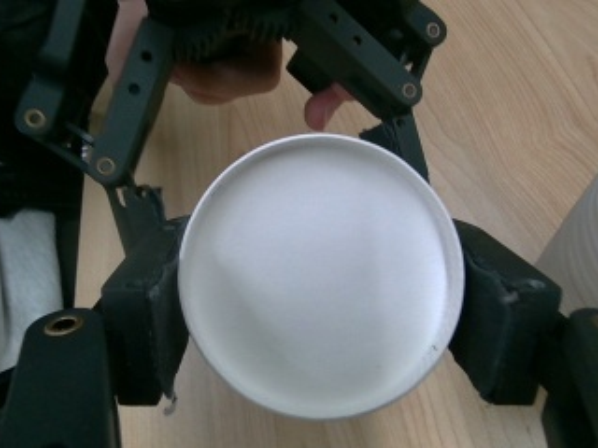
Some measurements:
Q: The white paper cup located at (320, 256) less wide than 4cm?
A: No
